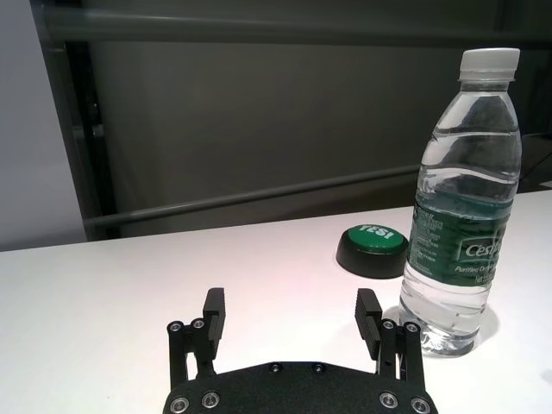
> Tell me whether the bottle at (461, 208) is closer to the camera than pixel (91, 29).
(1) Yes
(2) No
1
